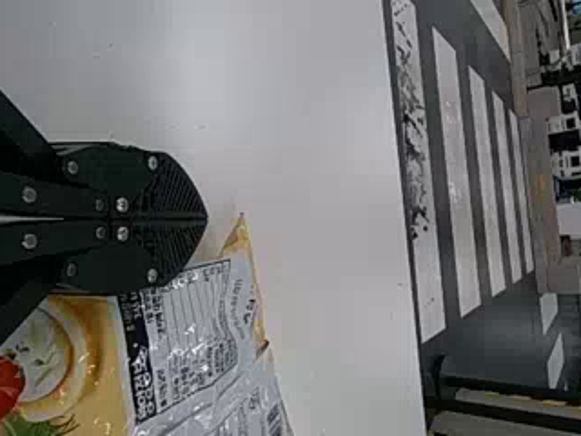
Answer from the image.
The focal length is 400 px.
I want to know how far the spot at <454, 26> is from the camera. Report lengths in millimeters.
The spot at <454, 26> sits 3440 millimeters from the camera.

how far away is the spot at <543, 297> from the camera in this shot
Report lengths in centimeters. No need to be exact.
The spot at <543, 297> sits 576 centimeters from the camera.

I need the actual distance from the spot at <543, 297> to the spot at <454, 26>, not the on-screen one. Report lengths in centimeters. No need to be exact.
The spot at <543, 297> and the spot at <454, 26> sit about 448 centimeters from each other.

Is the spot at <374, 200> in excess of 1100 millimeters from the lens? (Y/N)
N

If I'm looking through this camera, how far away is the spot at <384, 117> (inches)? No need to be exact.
The z-distance from the camera to the spot at <384, 117> is 20 inches.

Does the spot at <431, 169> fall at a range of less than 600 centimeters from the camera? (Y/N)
Y

